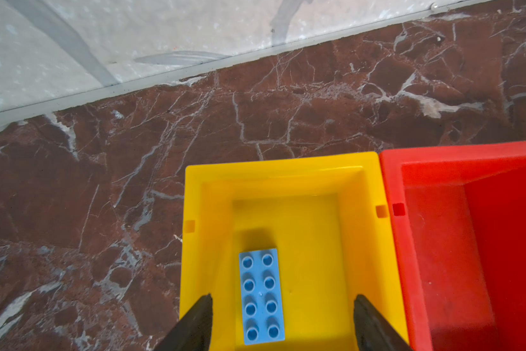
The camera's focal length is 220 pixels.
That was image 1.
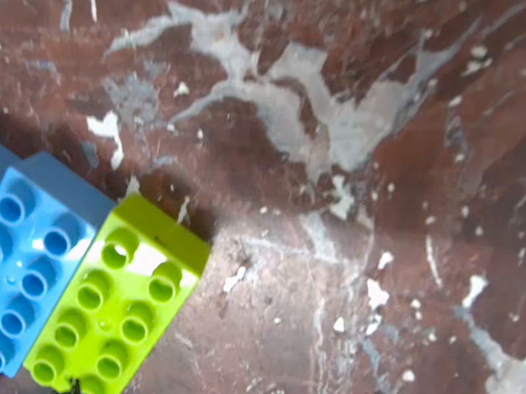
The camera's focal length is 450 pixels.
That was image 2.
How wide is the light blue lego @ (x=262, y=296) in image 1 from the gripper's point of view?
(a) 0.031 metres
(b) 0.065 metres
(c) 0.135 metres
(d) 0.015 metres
(a)
